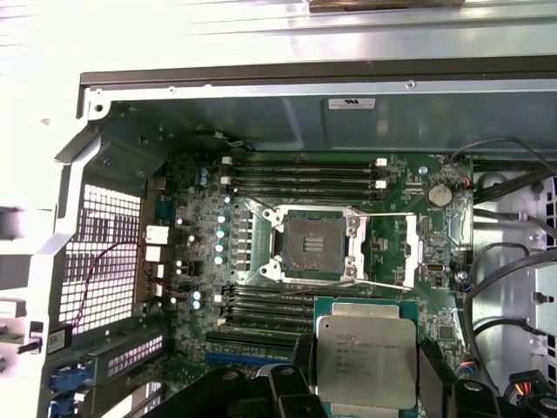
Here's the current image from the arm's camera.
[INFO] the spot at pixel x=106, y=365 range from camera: 24.6 centimetres
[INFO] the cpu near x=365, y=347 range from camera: 14.2 centimetres
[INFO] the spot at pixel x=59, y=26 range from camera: 42.4 centimetres
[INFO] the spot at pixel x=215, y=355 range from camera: 32.4 centimetres
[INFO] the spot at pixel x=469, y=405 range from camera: 9.2 centimetres
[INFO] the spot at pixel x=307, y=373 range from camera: 12.0 centimetres
